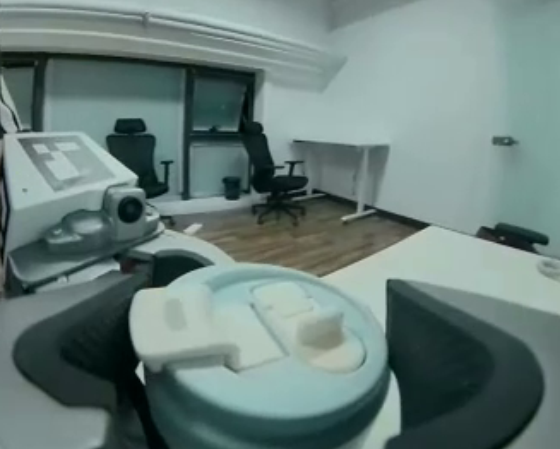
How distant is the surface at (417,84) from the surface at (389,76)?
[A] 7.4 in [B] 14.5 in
[B]
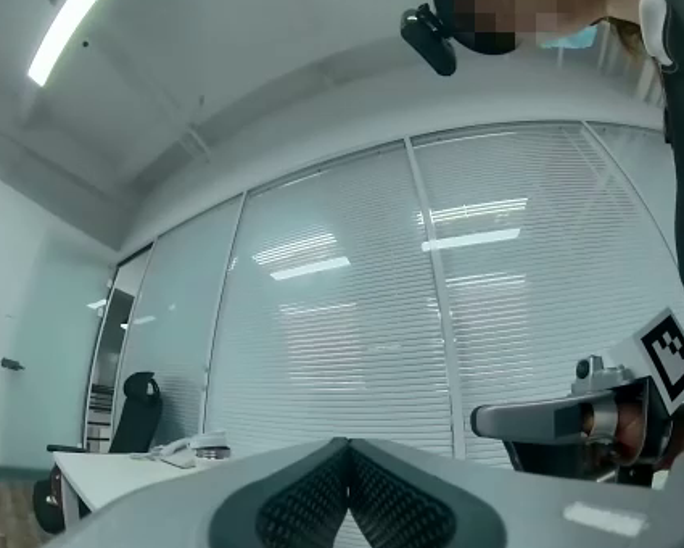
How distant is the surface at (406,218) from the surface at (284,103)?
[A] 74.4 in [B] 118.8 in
[A]
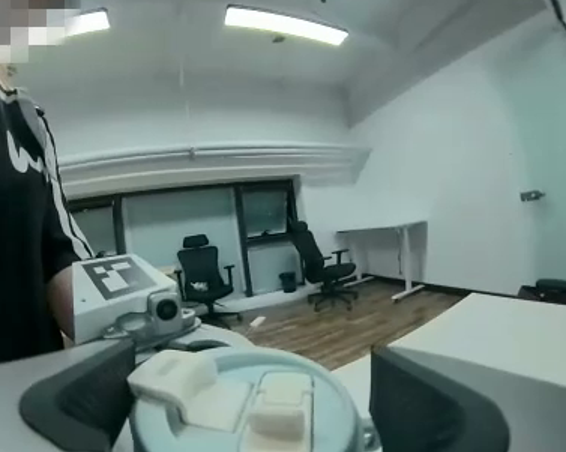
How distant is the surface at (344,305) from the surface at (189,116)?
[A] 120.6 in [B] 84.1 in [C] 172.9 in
[A]
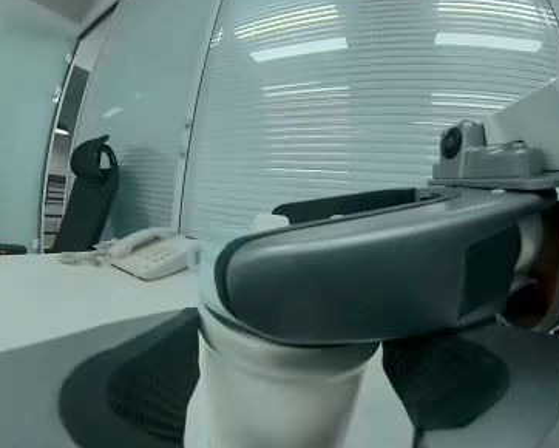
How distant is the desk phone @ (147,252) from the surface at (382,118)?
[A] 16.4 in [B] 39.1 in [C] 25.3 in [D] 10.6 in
[C]
